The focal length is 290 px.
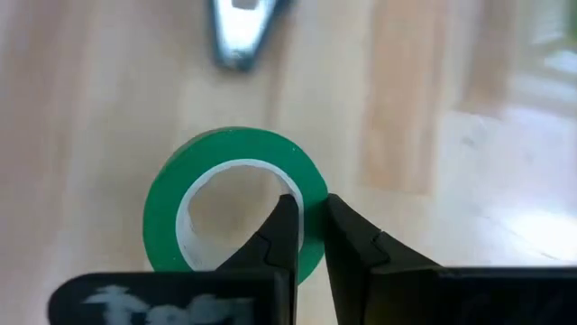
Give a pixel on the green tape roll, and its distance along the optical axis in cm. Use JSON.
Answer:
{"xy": [236, 207], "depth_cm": 13.8}

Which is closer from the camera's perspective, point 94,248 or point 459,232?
point 94,248

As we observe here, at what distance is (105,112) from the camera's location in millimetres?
132

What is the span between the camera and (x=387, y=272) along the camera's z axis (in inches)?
2.24

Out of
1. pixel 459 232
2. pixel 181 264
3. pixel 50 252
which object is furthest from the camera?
pixel 459 232

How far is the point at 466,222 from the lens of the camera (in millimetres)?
155

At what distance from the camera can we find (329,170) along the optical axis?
5.76 inches

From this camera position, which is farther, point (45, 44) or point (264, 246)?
point (45, 44)

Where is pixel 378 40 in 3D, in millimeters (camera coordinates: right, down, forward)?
(49, -65, 157)

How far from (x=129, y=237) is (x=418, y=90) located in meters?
0.161

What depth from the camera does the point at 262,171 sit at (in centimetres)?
14.1

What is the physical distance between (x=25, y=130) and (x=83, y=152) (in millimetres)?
25

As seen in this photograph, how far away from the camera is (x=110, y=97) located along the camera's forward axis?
133mm

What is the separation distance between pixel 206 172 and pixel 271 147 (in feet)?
0.072

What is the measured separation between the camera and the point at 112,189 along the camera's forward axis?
0.130 m

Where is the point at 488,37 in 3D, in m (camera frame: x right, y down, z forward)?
(0.116, -0.072, 0.167)

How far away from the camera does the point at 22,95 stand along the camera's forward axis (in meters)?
0.128

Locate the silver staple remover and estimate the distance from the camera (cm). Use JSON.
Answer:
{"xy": [241, 32], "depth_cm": 13.2}

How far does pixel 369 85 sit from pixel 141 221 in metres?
0.129
